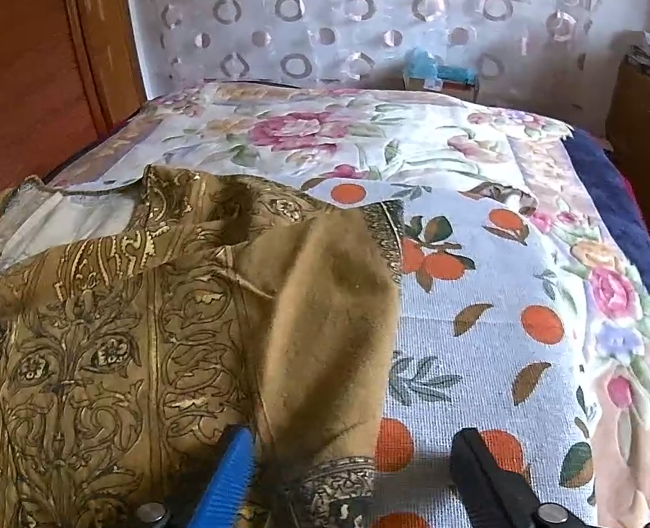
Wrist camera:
how far away is the orange-print cover at pixel (483, 412) from the camera in this shot
[A] 30.1 cm
[B] 12.6 cm
[C] 19.5 cm
[D] 8.2 cm

B

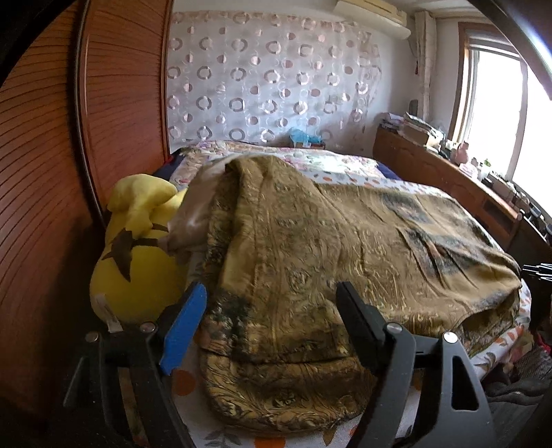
how far away is pixel (276, 269) from the camera in this shot
[A] 18.1 cm
[B] 10.0 cm

A

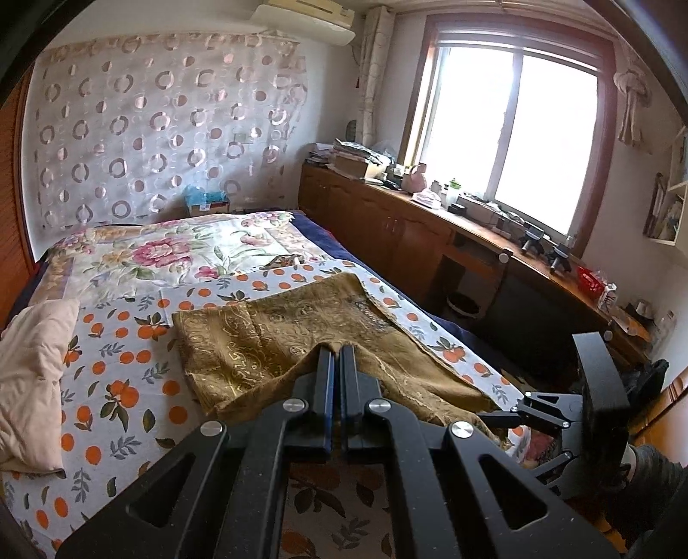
how far away is the wooden cabinet at pixel (430, 232) from the camera in this shot
[A] 143.0 cm
[B] 73.5 cm
[C] 37.8 cm
[D] 278.0 cm

A

